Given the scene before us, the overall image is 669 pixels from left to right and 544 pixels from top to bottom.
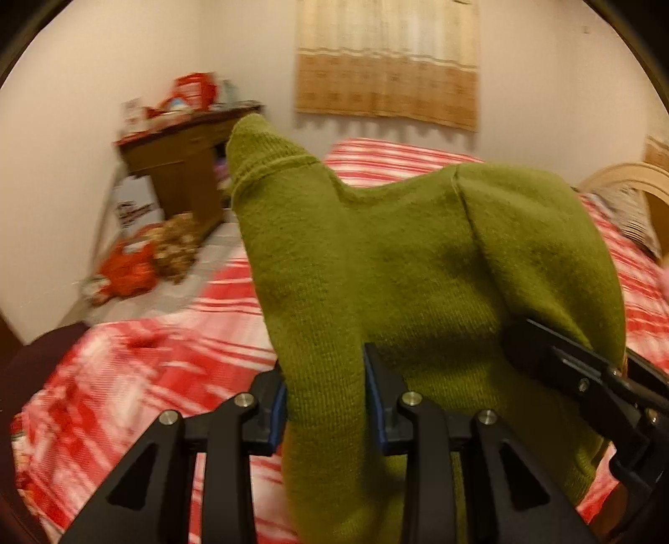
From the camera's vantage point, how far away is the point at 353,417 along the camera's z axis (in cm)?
8.6

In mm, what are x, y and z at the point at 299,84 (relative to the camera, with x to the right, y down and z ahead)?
(-234, -1685, 1656)

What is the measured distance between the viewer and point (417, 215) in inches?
4.79

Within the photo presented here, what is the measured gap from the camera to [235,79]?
5.545 ft

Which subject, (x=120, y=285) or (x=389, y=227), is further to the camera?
(x=120, y=285)

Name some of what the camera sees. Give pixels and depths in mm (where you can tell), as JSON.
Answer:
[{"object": "dark wooden cabinet", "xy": [183, 168], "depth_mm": 1188}, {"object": "curtain", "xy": [389, 63]}, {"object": "small olive-green knit sweater", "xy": [376, 268], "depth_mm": 119}]

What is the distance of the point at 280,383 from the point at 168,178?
164.0cm

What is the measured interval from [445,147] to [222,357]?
232.9cm

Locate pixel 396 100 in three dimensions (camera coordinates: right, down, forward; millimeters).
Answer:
(554, -1474, 1604)

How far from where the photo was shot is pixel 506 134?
1.55 metres

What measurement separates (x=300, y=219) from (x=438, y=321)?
7.4cm

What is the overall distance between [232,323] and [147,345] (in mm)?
119

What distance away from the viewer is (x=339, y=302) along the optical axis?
9.5 cm

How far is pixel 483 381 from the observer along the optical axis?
10.0 centimetres

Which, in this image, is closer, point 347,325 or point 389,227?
point 347,325

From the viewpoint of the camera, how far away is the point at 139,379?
0.22 metres

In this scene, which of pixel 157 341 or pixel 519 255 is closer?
pixel 519 255

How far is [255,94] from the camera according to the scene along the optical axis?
179.3 centimetres
